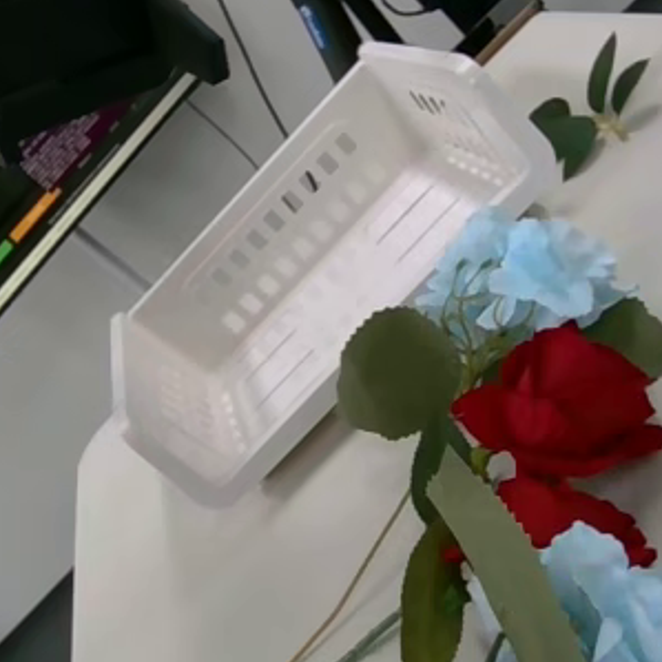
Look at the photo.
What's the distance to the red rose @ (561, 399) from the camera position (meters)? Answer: The depth is 0.390 meters.
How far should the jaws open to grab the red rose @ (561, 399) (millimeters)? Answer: roughly 69 millimeters
